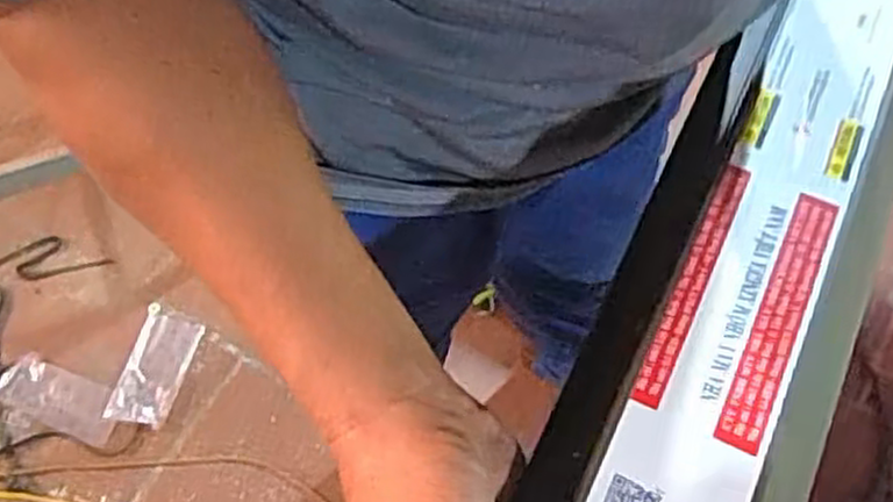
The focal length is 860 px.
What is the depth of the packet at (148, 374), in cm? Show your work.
Edges: (180, 312), (129, 426)
True size ≈ 18.8 cm
Size in the image = sqrt((180 - 129)^2 + (426 - 312)^2) = 125 px
Distance from the camera = focal length * true size / size in the image = 860 * 18.8 / 125 = 129.3 cm
